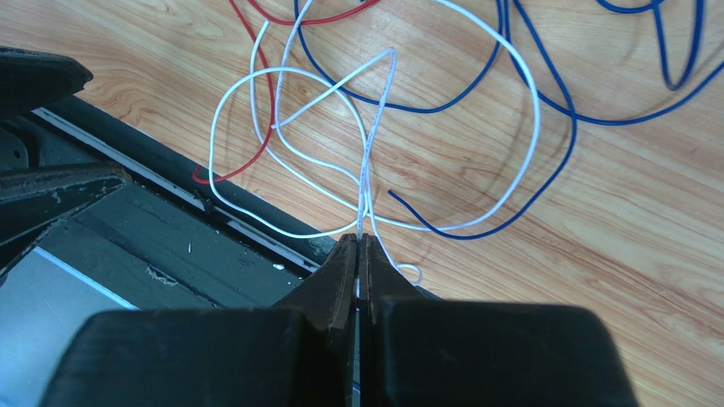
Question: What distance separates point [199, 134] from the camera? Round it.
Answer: 9 inches, roughly.

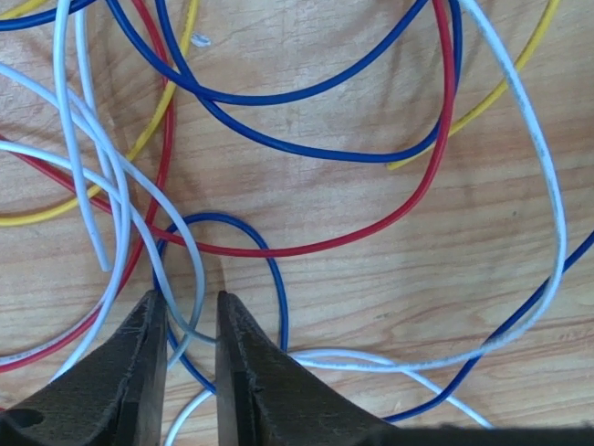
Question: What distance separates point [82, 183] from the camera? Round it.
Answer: 5 inches, roughly.

